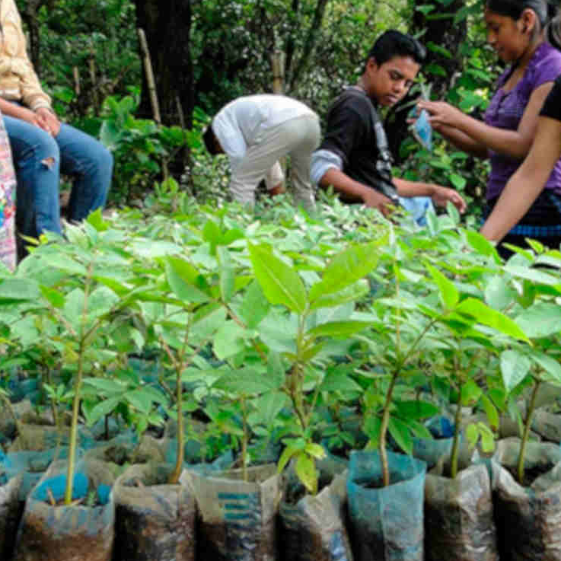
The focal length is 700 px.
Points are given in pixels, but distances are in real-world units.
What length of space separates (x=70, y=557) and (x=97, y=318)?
40 centimetres

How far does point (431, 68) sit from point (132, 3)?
799 cm

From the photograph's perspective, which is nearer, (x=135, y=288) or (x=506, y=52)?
(x=135, y=288)

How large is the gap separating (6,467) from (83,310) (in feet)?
1.49

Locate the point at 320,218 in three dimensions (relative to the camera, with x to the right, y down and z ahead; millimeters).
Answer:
(131, -202, 2262)

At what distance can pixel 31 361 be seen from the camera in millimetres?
1443

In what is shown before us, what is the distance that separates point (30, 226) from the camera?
2776 mm

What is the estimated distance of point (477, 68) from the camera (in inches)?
167

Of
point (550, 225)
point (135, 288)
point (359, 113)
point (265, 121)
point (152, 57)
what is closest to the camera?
point (135, 288)

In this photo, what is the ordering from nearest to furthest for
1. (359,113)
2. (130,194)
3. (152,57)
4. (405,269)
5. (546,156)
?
1. (405,269)
2. (546,156)
3. (359,113)
4. (130,194)
5. (152,57)

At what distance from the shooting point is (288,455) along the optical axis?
3.36 feet

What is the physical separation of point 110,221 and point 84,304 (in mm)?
1058

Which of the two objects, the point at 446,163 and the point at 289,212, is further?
the point at 446,163

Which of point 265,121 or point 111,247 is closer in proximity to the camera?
point 111,247

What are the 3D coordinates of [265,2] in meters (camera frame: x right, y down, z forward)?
(-0.25, -4.53, 11.45)

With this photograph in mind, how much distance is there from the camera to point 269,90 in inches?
463

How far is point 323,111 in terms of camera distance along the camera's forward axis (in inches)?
462

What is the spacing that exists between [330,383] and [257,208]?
95.1 inches

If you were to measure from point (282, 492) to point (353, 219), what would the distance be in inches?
45.0

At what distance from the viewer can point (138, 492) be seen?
120 centimetres

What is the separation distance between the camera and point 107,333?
1.10m

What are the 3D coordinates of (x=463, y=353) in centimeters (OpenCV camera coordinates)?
(31, 12, 117)

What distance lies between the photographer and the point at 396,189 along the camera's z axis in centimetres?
357
